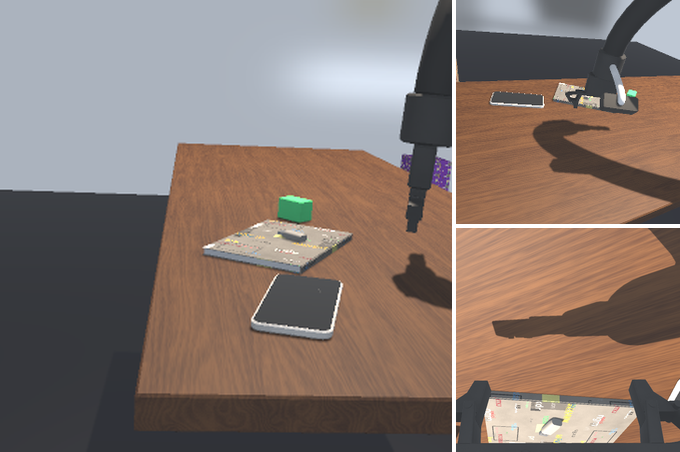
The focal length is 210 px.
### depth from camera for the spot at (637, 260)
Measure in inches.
6

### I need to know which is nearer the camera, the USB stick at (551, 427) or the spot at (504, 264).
spot at (504, 264)

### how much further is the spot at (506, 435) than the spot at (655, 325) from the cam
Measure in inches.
5

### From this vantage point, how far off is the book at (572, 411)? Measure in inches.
10

